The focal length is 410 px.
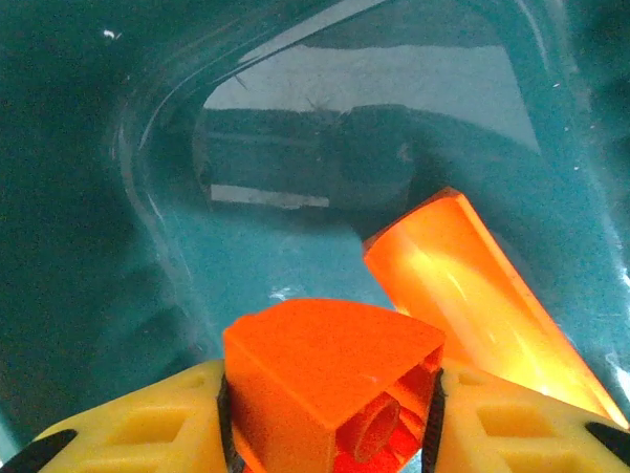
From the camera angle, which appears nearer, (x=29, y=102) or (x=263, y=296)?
(x=29, y=102)

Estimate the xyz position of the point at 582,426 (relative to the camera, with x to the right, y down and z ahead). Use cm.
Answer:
(4.1, 2.9, 6.1)

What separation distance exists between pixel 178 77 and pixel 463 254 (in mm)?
95

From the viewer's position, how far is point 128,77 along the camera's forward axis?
11.0cm

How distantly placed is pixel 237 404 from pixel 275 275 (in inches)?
2.36

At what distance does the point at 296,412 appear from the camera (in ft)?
0.21

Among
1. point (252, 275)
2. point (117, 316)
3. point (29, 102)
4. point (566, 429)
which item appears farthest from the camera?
point (252, 275)

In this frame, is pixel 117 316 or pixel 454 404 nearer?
pixel 454 404

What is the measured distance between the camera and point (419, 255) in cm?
11.2

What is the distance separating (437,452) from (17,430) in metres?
0.08

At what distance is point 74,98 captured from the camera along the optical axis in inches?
3.99

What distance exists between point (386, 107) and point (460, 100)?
22mm

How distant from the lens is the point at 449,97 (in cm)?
11.8

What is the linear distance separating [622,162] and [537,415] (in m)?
0.08

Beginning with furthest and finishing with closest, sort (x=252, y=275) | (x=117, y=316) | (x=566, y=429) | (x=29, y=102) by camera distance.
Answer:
(x=252, y=275), (x=117, y=316), (x=29, y=102), (x=566, y=429)

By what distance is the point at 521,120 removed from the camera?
4.59 inches

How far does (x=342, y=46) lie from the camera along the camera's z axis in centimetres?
11.7

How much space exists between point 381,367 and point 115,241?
0.09 m

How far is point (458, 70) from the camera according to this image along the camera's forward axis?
116 millimetres

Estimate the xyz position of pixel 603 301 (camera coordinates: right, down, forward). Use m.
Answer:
(0.089, 0.020, 0.124)

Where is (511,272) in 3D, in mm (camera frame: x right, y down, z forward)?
(50, 9, 103)

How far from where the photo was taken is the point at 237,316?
0.14 m

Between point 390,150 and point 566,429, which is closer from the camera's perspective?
point 566,429
